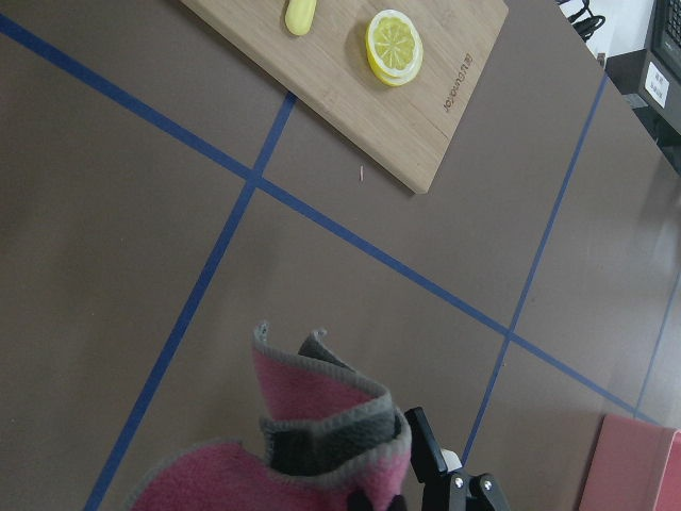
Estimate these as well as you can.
1. Which has more distance from the camera: point (666, 55) or point (518, 407)? Answer in a sentence.
Given point (518, 407) and point (666, 55), the farther one from the lens is point (666, 55).
2. Which has more distance from the camera: point (468, 422) or point (627, 274)? Answer in a sentence.
Given point (627, 274) and point (468, 422), the farther one from the lens is point (627, 274).
3. Which has more distance from the camera: point (464, 142) or point (587, 399)? Answer in a sentence.
Given point (587, 399) and point (464, 142), the farther one from the lens is point (587, 399).
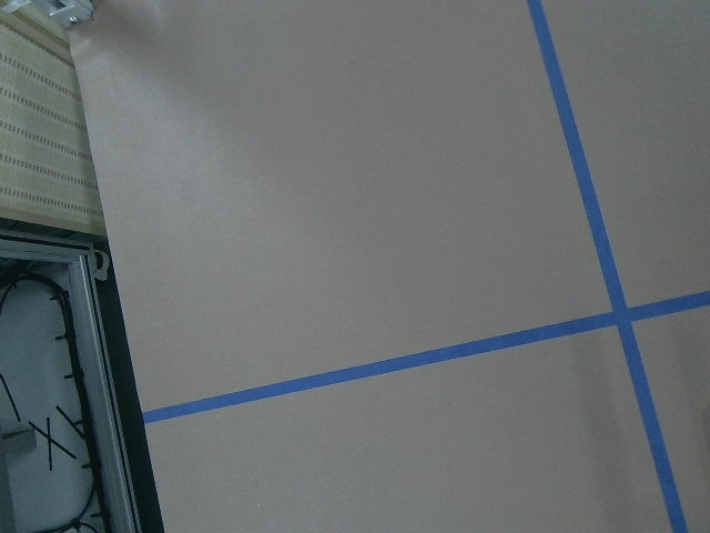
4. Which has more distance from the camera: point (302, 27) or point (69, 480)? Answer in a sentence.
Given point (69, 480) and point (302, 27), the farther one from the lens is point (69, 480).
5. Which has more distance from the camera: point (178, 107) or point (490, 495)? Answer in a sentence.
Given point (490, 495) and point (178, 107), the farther one from the lens is point (178, 107).
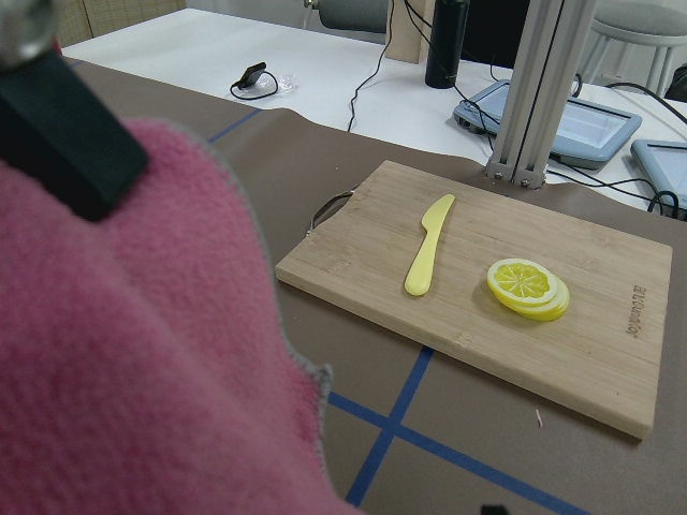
6. Which has more distance from the camera: point (151, 292) or point (385, 187)? Answer in a sentence.
Given point (385, 187) and point (151, 292), the farther one from the lens is point (385, 187).
7. Which has more distance from the camera: point (13, 97) or point (620, 111)? Answer in a sentence.
Given point (620, 111) and point (13, 97), the farther one from the lens is point (620, 111).
